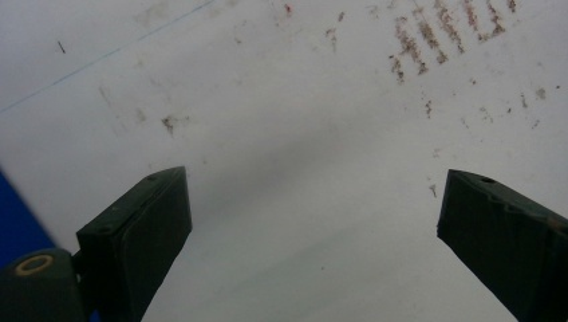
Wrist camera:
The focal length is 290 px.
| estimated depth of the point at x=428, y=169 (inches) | 6 |
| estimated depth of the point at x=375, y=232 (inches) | 6 |
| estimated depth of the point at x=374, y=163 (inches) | 6 |
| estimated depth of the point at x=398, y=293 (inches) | 7 |
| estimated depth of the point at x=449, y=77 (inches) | 6 |
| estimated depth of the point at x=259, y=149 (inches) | 6 |
